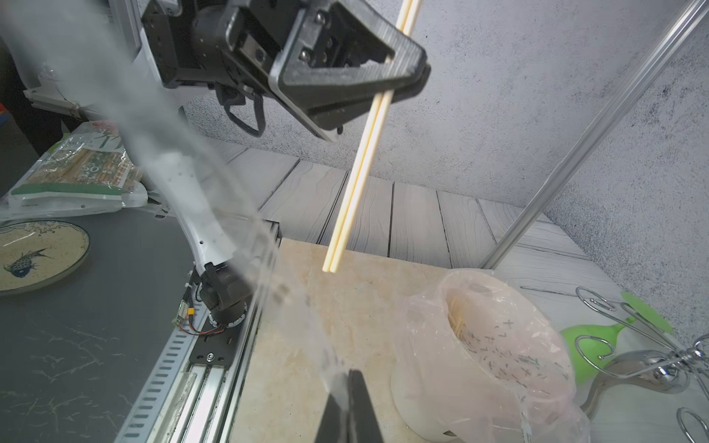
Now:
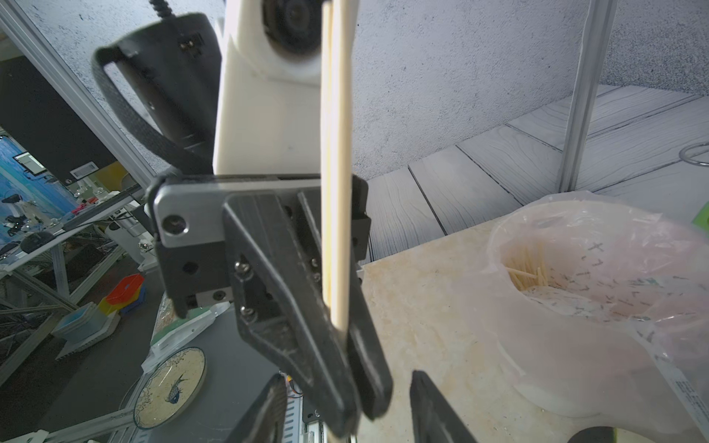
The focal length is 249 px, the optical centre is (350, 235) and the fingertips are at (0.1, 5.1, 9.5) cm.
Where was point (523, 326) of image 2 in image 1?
[441, 357]
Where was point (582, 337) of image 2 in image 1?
[479, 382]
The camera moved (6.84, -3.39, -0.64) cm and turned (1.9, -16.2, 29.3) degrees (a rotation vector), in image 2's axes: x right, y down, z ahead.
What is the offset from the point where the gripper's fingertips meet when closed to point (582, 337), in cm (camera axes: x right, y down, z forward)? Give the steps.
In image 1: (479, 382)
Lens distortion: small, but non-square pixels can throw off triangulation
Estimated depth ≈ 23.3 cm
Right of the camera ≈ 21.8 cm
Down from the camera ≈ 8.9 cm
From the fingertips = (right, down, depth) − fingertips = (21.8, 8.9, 23.3) − (0.1, 5.1, 9.5) = (21.7, 3.8, 13.8) cm
Between the fingers? no
